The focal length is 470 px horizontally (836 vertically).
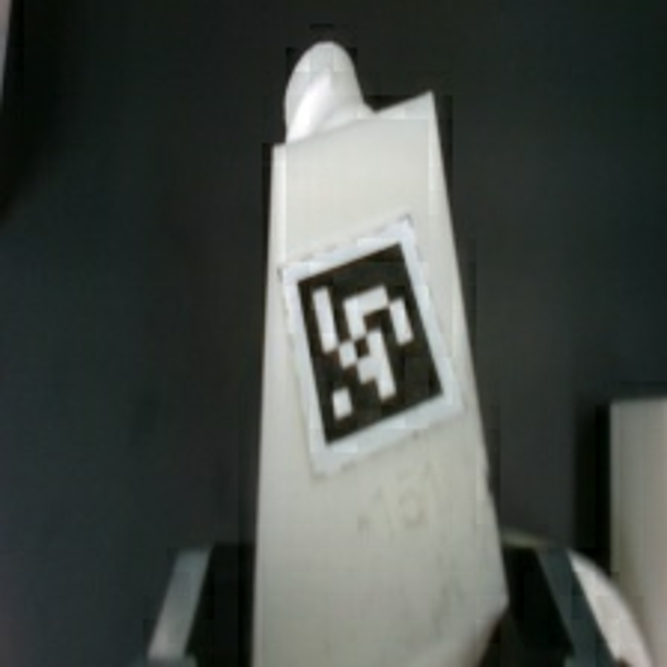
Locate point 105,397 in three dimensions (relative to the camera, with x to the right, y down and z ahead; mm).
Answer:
(-83, 14, 168)

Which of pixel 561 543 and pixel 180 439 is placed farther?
pixel 561 543

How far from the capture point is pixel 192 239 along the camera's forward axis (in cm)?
17.9

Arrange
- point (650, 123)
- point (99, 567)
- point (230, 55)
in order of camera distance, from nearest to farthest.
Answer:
point (99, 567) < point (230, 55) < point (650, 123)

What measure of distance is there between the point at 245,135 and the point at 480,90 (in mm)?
106

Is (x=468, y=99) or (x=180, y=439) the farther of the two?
(x=468, y=99)

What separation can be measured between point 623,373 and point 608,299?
20 mm

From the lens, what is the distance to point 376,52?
203 mm

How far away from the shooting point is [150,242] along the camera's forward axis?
0.175m

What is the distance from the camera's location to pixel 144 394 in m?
0.171

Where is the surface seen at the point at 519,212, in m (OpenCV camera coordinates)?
(0.082, -0.029, 0.212)

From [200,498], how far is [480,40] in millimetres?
164

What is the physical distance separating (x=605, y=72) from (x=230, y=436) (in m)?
0.202

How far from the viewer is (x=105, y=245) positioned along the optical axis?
0.563 feet

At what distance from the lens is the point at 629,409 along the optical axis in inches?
8.00

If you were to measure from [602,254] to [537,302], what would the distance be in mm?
38

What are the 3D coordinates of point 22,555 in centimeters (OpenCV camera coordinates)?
(-10.6, 4.3, 15.8)

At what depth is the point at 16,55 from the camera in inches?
6.67

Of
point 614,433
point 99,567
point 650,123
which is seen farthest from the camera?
point 650,123

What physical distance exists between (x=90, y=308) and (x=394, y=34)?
0.449 ft

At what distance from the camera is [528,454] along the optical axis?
0.204 meters

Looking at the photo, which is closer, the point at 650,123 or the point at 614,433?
the point at 614,433

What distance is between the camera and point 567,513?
206 millimetres
